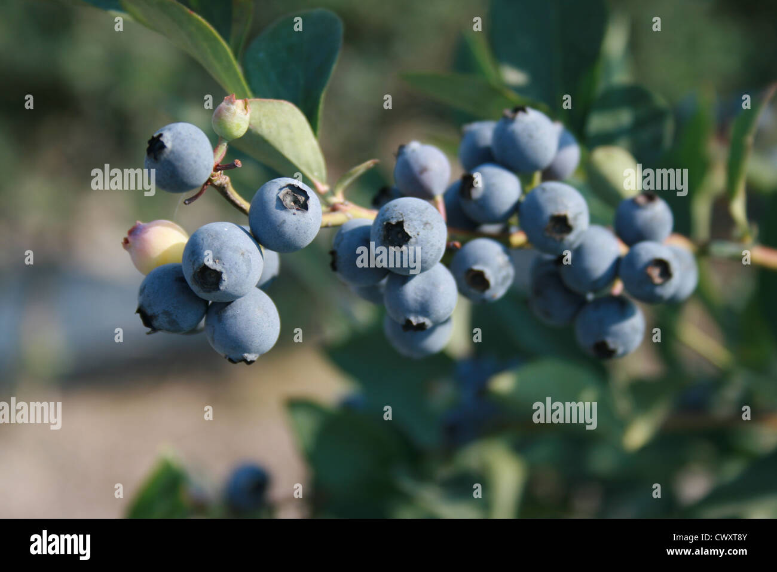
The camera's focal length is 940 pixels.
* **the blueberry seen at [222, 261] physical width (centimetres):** 1.5
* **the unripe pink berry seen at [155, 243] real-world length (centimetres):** 1.3
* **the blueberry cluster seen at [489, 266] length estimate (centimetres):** 7.7
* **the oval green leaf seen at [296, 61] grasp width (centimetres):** 1.9
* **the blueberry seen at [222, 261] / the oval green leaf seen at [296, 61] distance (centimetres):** 6.0
